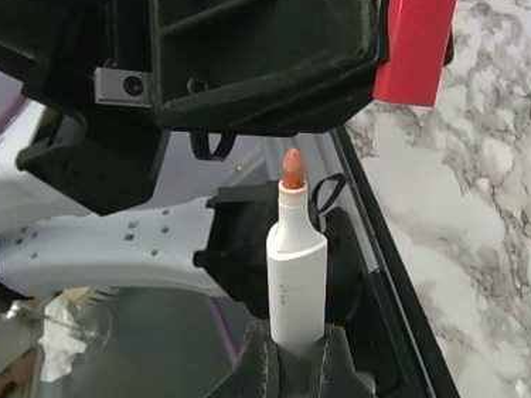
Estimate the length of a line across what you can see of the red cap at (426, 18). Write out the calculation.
Physical size ≈ 1.2 cm
Endpoints: (388, 11), (451, 23)
Size in pixels = √((451 - 388)² + (23 - 11)²) = 64 px
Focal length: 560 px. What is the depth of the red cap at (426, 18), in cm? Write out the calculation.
Distance from the camera = focal length · physical size / size in pixels = 560 · 1.2 / 64 = 10.5 cm
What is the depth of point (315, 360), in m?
0.115
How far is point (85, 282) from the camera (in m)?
0.441
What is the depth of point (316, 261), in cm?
11.5
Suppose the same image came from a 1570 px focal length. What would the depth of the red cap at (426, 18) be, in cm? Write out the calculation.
Distance from the camera = focal length · physical size / size in pixels = 1570 · 1.2 / 64 = 29.4 cm
